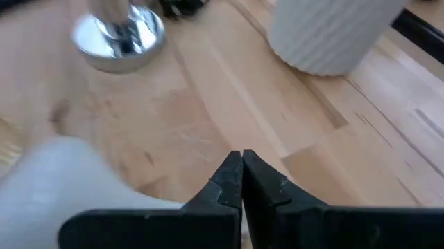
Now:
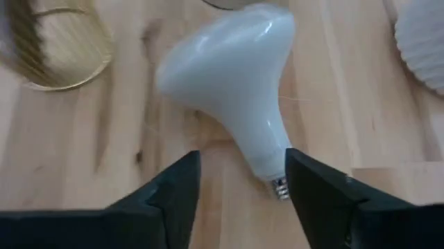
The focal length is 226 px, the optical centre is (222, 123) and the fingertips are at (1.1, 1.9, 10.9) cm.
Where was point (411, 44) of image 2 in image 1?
[283, 47]
